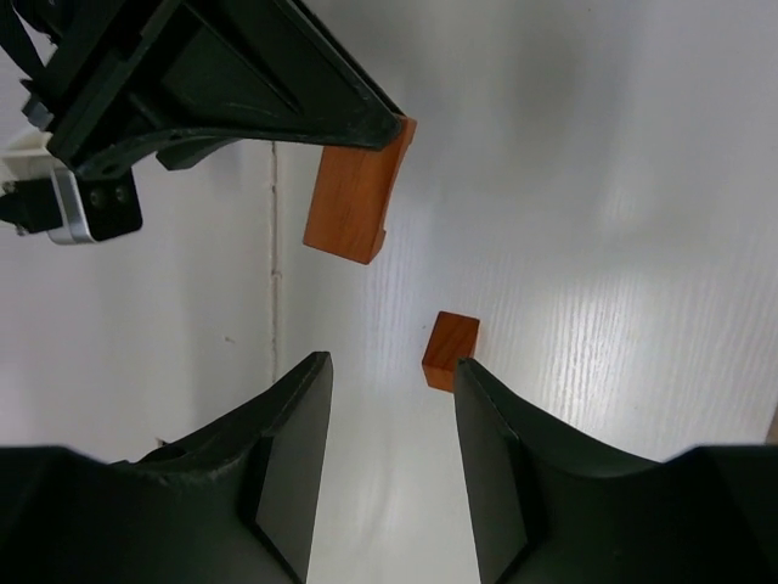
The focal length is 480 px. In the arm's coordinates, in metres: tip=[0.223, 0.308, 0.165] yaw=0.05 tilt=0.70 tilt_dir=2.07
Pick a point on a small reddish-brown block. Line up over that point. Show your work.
Small reddish-brown block: pixel (455, 333)
Going straight down, the gripper lands at: (484, 269)
Offset right in the image ≈ -0.016 m
Offset up in the image ≈ -0.044 m
Image right, in the arm's axes = (cos(yaw), sin(yaw)) = (cos(0.05), sin(0.05)) = (0.999, 0.050)
Image up, in the arm's axes = (-sin(yaw), cos(yaw)) = (-0.050, 0.999)
Move = offset right × image right + offset up × image up = -0.016 × (0.999, 0.050) + (-0.044) × (-0.050, 0.999) = (-0.014, -0.045) m
Goal = tip + move = (0.223, 0.308) + (-0.014, -0.045) = (0.209, 0.263) m
Distance to move = √((-0.014)² + (-0.045)²) = 0.047 m
Lined up before the move (within 0.02 m)? 0.047 ≥ 0.02, so no
